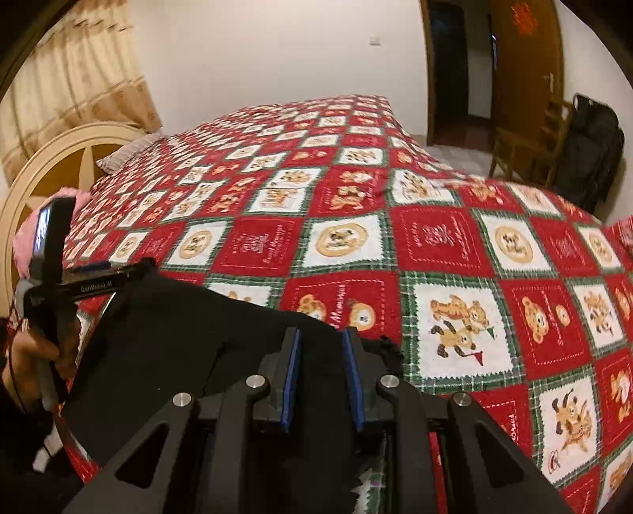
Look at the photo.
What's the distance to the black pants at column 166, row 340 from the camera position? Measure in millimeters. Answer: 168 millimeters
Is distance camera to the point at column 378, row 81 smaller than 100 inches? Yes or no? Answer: Yes
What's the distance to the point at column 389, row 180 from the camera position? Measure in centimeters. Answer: 32.0 centimeters
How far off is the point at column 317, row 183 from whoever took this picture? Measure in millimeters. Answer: 336 millimeters
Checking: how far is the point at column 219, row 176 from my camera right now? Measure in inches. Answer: 17.5 inches
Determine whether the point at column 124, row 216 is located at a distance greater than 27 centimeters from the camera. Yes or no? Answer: Yes
